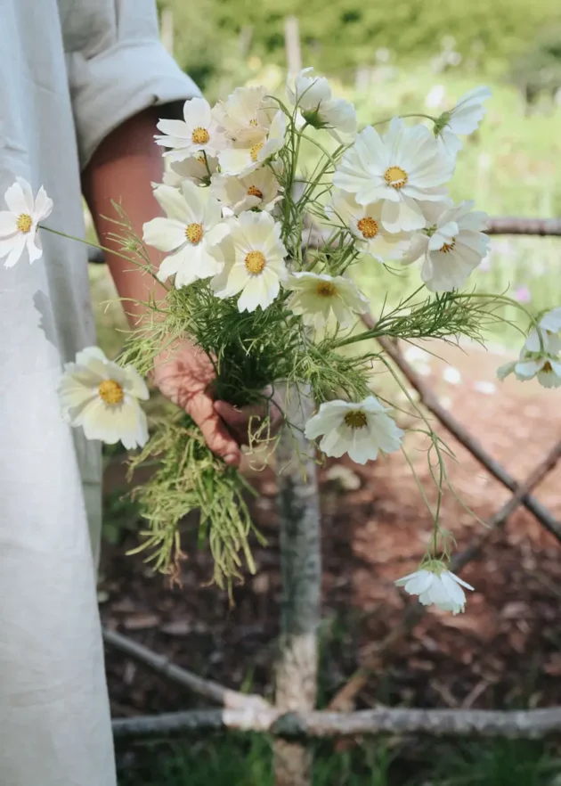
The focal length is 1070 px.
### What's the minimum gripper opening that fits around the white cosmos flower at (395, 173), in cm? Format: JSON
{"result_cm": 7.3}

### What's the distance from my viewpoint to the white cosmos flower at (395, 173), in cm? Format: JSON
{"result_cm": 74.8}

